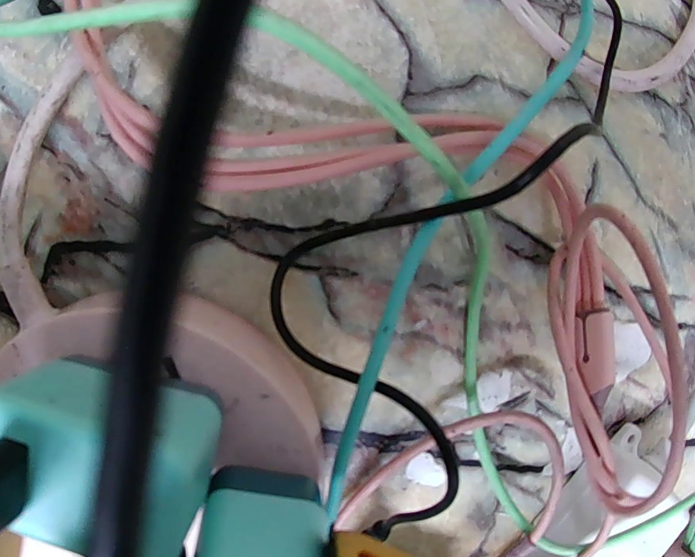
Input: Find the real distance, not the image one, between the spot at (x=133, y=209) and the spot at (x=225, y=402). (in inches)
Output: 2.4 inches
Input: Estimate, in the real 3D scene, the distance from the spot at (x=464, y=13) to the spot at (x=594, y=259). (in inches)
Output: 3.1 inches
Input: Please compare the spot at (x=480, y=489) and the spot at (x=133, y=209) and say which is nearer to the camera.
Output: the spot at (x=133, y=209)
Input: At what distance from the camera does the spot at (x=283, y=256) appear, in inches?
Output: 5.6 inches
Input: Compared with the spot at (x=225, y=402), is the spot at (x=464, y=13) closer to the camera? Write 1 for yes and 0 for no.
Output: 0
